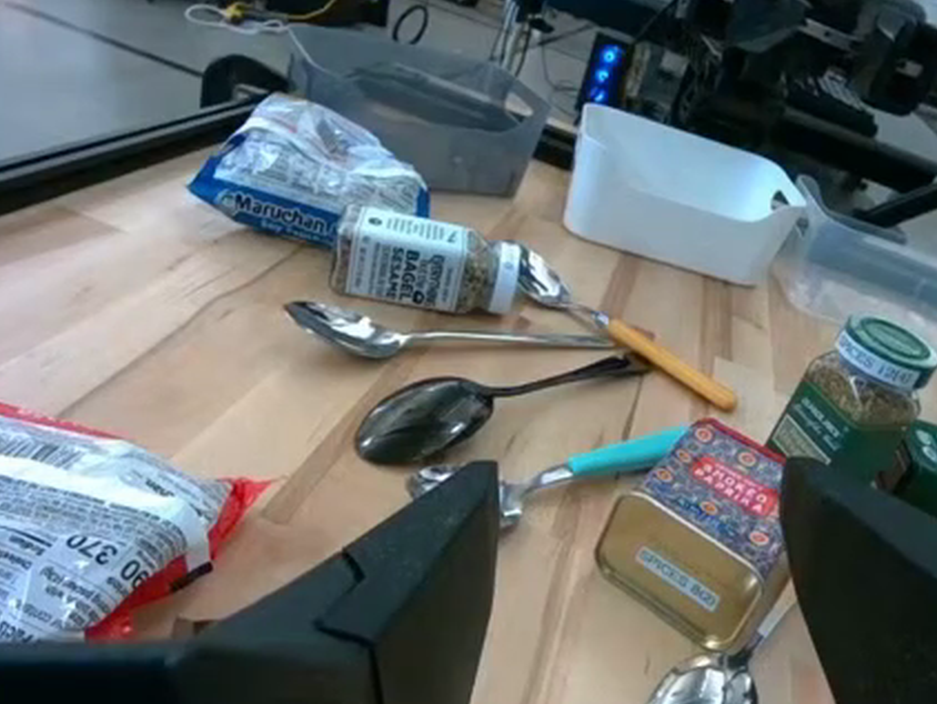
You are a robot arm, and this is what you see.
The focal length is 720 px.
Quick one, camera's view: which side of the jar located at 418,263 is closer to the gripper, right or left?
right

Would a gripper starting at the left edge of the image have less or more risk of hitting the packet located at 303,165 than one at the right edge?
more

